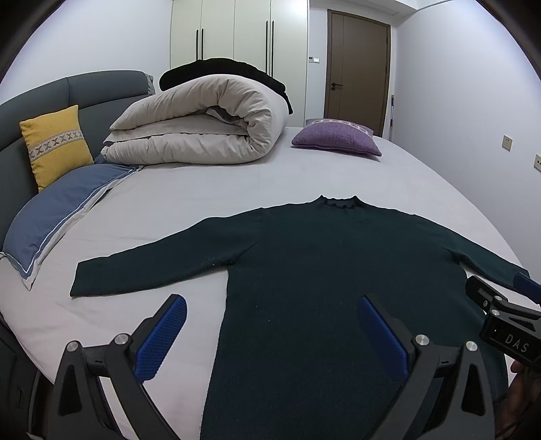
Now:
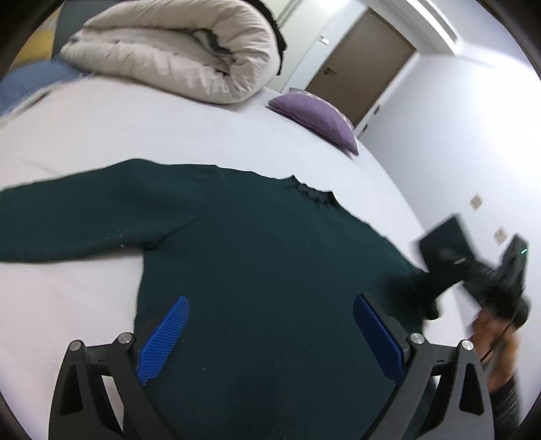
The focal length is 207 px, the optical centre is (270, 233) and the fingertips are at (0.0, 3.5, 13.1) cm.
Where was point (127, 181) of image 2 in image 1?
[206, 232]
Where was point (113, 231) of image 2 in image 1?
[206, 259]
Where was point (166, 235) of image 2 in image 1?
[239, 254]
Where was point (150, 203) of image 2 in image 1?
[225, 240]
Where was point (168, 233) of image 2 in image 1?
[241, 253]
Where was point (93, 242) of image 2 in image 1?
[195, 267]
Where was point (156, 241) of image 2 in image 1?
[234, 259]
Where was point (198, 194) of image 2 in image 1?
[254, 228]
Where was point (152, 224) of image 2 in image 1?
[229, 251]
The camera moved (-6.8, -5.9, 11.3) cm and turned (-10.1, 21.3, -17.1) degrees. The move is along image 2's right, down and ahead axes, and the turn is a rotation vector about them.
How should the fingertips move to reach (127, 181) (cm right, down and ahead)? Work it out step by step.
Match in image 1: (206, 232)
Lens distortion: too large to triangulate
Depth by eye ~ 19.9 cm
Right of the camera ~ -17.1 cm
Down from the camera ~ -6.3 cm
Offset = (right, down, depth) - fingertips = (-17.1, -6.3, 19.9) - (0.0, 3.5, 13.1) = (-17.1, -9.8, 6.8) cm
Is that point where the fingertips would close? no
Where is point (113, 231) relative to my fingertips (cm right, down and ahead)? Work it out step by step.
Match in image 1: (206, 259)
Lens distortion: large, but it has little effect on this depth
Without the rotation = (206, 259) rotated by (10.1, -21.3, 17.1) degrees = (106, 186)
Shift in y = 186 - 231 = -45 px
Pixels from centre = 186 - 233 = -47 px
Depth = (focal length * move down - pixels from centre * move ahead) / shift = (207 * (-5.9) - (-47) * 11.3) / (-45) = (-1221.3 - (-531.1)) / (-45) = -690.2 / (-45) = 15.3 cm
Right of the camera ~ -14.7 cm
Down from the camera ~ -0.2 cm
Offset = (right, down, depth) - fingertips = (-14.7, -0.2, 15.3) - (0.0, 3.5, 13.1) = (-14.7, -3.7, 2.2) cm
Is that point where the fingertips would close? no
